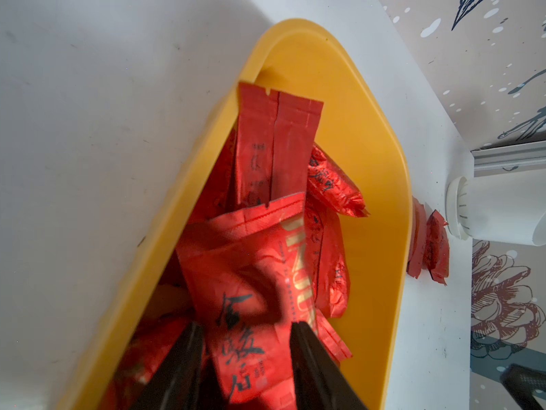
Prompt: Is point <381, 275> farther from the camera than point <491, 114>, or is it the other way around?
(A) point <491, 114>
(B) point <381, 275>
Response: (A) point <491, 114>

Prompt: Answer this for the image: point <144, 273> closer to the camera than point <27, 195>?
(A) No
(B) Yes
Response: (B) Yes

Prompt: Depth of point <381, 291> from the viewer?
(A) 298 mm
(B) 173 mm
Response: (B) 173 mm

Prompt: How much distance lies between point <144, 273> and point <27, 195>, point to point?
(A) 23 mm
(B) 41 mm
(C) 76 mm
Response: (C) 76 mm

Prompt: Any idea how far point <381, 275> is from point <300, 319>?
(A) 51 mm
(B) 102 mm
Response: (B) 102 mm

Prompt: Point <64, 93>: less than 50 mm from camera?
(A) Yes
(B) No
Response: (B) No

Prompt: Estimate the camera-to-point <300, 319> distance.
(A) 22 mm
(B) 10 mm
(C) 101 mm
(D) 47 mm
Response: (C) 101 mm

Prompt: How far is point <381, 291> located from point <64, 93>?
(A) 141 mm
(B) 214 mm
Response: (B) 214 mm

